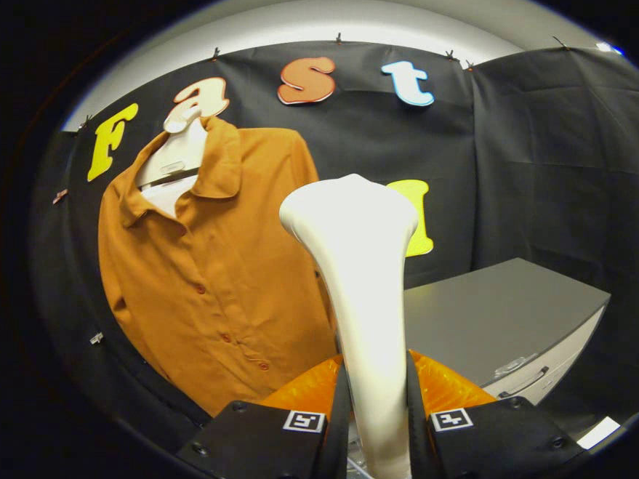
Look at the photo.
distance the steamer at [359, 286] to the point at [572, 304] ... 17 inches.
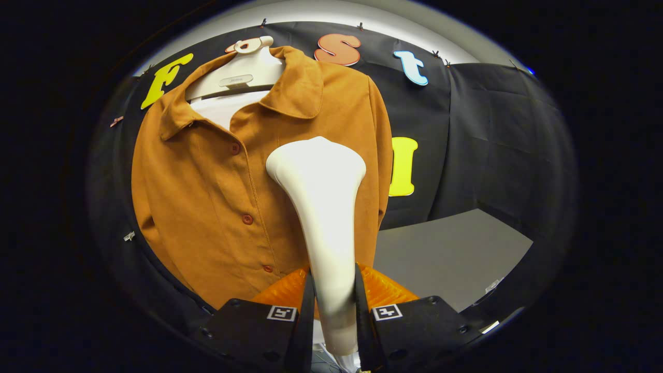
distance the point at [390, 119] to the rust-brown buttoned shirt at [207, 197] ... 29 inches.
